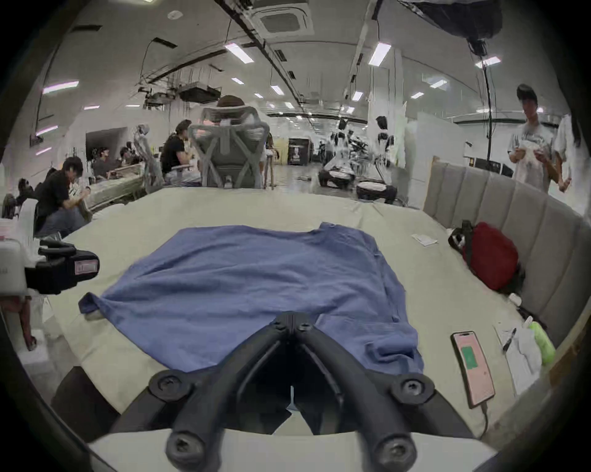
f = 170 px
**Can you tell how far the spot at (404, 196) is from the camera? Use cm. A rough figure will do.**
281

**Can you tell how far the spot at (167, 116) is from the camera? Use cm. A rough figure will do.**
477

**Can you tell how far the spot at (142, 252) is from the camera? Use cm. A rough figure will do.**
38

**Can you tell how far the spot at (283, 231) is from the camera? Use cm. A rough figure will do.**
54

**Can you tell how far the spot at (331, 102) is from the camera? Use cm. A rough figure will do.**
581

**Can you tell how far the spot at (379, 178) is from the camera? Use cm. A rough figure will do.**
320

